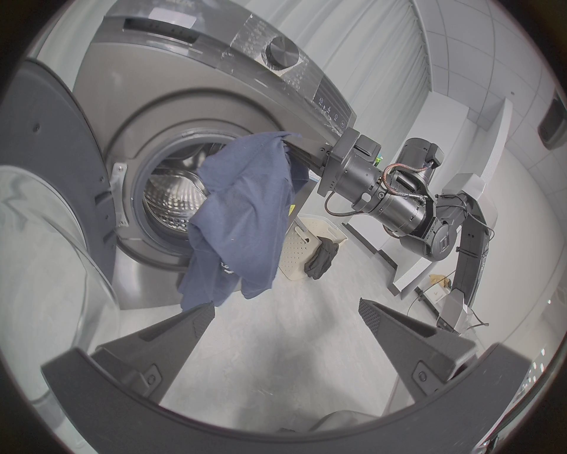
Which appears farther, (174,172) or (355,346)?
(355,346)

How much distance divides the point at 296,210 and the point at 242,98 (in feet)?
1.149

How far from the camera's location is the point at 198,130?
20.9 centimetres

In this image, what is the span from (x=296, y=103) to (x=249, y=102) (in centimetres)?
9.5

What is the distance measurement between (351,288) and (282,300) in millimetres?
711

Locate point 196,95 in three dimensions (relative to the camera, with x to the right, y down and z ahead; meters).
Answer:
(-0.132, -0.200, 0.171)

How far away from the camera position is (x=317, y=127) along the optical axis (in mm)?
316

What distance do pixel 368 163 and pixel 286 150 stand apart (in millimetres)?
112

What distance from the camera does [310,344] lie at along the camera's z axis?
623mm

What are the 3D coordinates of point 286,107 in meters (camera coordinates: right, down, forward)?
(0.005, -0.228, 0.250)

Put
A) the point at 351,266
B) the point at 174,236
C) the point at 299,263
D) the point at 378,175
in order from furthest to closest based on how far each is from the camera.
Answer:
the point at 351,266
the point at 299,263
the point at 174,236
the point at 378,175

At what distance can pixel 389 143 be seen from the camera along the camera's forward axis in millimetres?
1576

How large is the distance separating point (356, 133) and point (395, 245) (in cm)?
267.4

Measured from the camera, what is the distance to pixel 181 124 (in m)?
0.191

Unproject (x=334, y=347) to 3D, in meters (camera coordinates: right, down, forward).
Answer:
(0.267, 0.638, 0.653)

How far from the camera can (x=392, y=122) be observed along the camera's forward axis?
4.378 ft

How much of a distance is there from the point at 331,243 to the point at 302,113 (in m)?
0.621

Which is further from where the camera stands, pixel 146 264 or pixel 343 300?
pixel 343 300

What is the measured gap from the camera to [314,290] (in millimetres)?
957

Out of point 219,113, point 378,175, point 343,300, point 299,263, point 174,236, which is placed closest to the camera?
point 378,175

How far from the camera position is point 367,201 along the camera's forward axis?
17.5 cm

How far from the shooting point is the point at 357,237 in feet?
7.807

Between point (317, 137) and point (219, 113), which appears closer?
point (219, 113)
